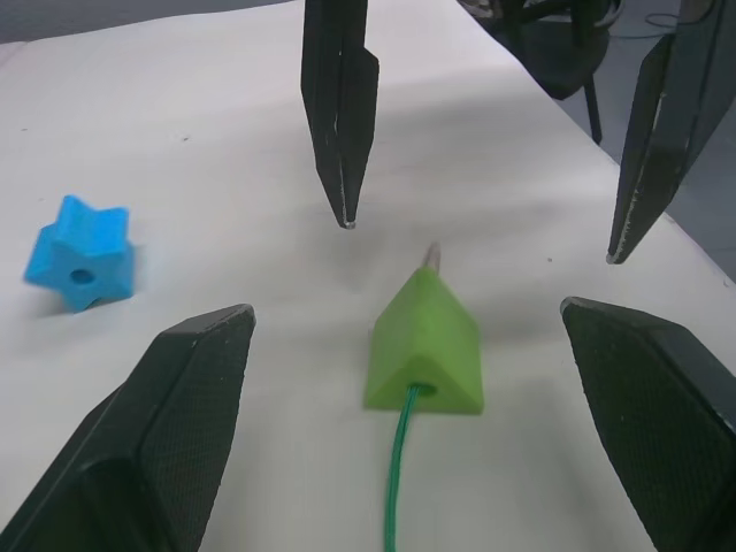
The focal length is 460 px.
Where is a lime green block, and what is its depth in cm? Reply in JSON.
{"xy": [426, 344], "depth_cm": 11.3}
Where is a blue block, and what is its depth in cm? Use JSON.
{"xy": [83, 252], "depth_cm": 15.1}
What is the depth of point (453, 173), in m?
0.203
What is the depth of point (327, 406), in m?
0.126
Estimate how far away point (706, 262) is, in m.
0.152
